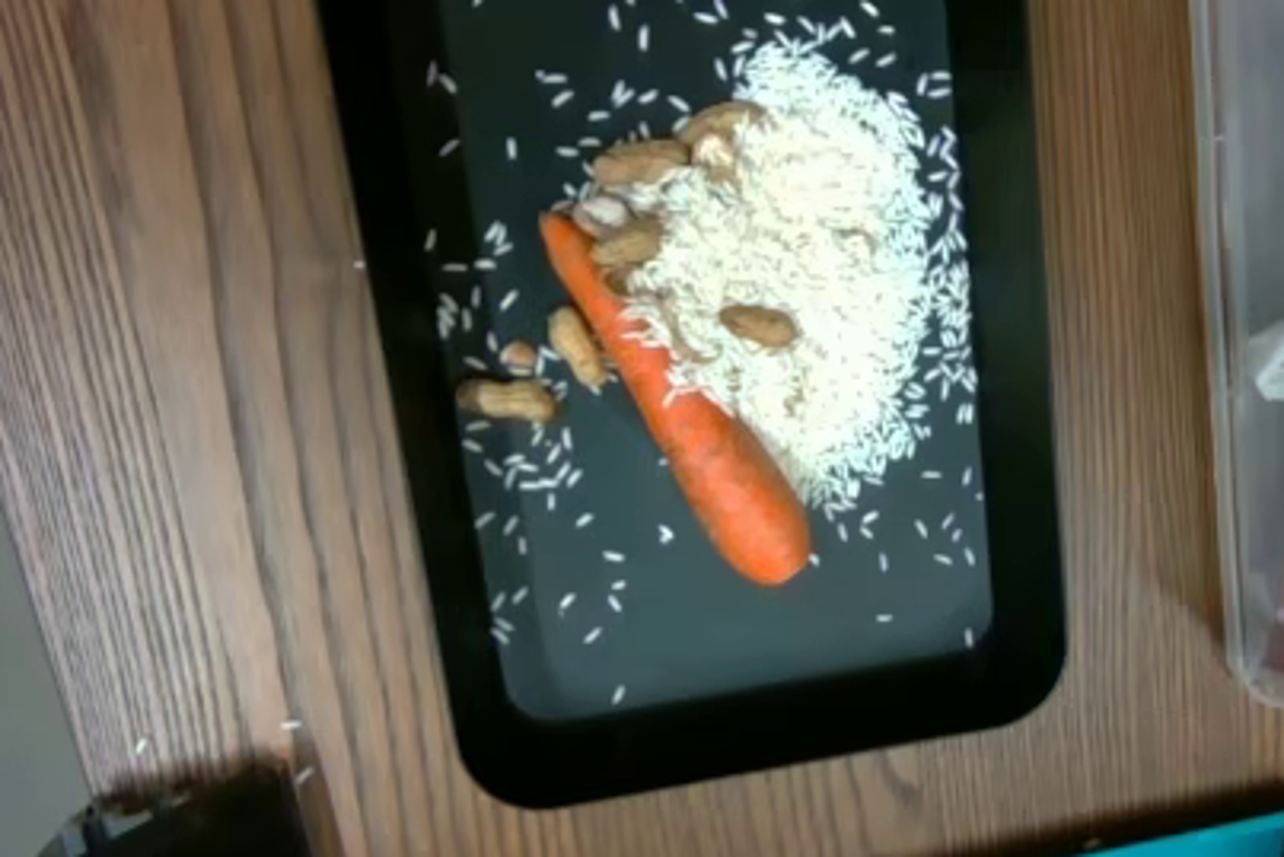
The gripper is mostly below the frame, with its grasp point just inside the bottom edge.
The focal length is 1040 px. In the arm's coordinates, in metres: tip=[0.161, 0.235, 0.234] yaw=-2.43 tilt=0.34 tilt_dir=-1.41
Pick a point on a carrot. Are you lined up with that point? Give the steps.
Carrot: pixel (743, 501)
Going straight down, the gripper lands at: (653, 453)
Gap right in the picture ≈ 0.025 m
Gap up in the picture ≈ -0.012 m
Picture right, in the arm's axes = (cos(yaw), sin(yaw)) = (cos(-2.43), sin(-2.43)) = (-0.757, -0.653)
Picture up, in the arm's axes = (-sin(yaw), cos(yaw)) = (0.653, -0.757)
Move = gap right × picture right + gap up × picture up = 0.025 × (-0.757, -0.653) + (-0.012) × (0.653, -0.757) = (-0.027, -0.007) m
Target = tip + move = (0.161, 0.235) + (-0.027, -0.007) = (0.134, 0.228) m
Length of the move = √((-0.027)² + (-0.007)²) = 0.028 m
Lined up (within 0.02 m)? 0.028 ≥ 0.02, so no
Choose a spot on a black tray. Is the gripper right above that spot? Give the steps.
Black tray: pixel (737, 676)
Going straight down, the gripper lands at: (653, 453)
Gap right in the picture ≈ 0.026 m
Gap up in the picture ≈ -0.077 m
Picture right, in the arm's axes = (cos(yaw), sin(yaw)) = (cos(-2.43), sin(-2.43)) = (-0.757, -0.653)
Picture up, in the arm's axes = (-sin(yaw), cos(yaw)) = (0.653, -0.757)
Move = gap right × picture right + gap up × picture up = 0.026 × (-0.757, -0.653) + (-0.077) × (0.653, -0.757) = (-0.070, 0.041) m
Target = tip + move = (0.161, 0.235) + (-0.070, 0.041) = (0.091, 0.276) m
Length of the move = √((-0.070)² + 0.041²) = 0.081 m
Lined up (within 0.02 m)? 0.081 ≥ 0.02, so no
